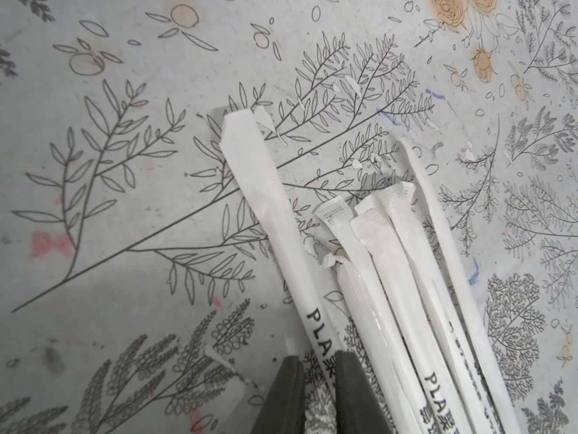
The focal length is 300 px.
Compute the distance between the fingertips and the straws at pixel (291, 262).
1: 32 millimeters
2: 60 millimeters
Answer: 1
